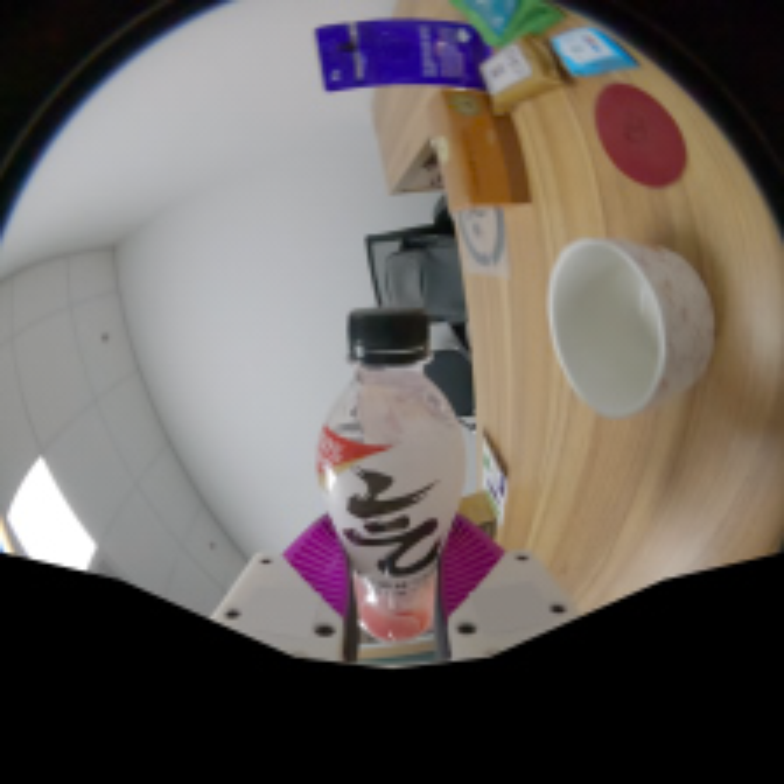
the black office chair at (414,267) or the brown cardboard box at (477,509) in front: the brown cardboard box
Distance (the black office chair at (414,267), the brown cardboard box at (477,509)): 0.856 m
